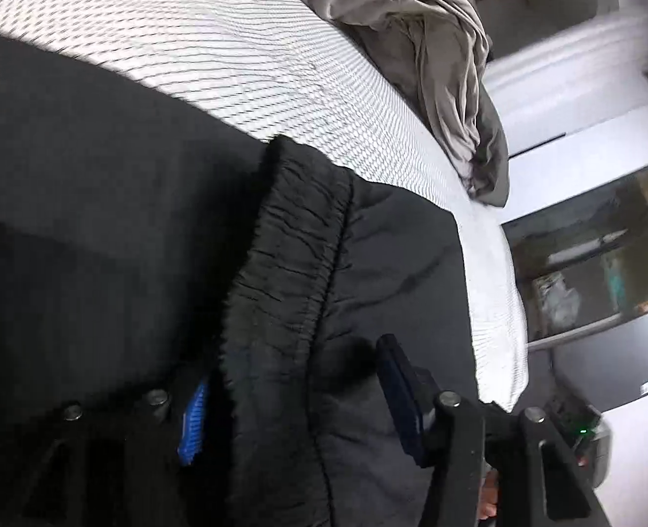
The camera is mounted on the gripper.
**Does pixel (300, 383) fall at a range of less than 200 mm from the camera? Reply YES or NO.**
YES

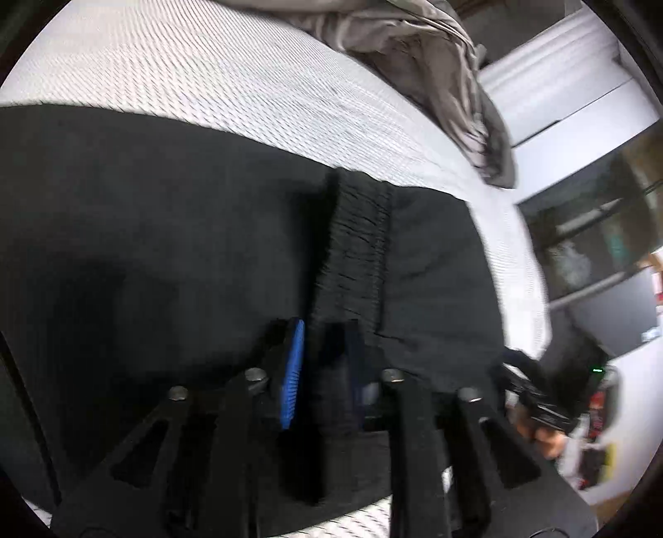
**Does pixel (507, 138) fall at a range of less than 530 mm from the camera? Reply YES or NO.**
NO

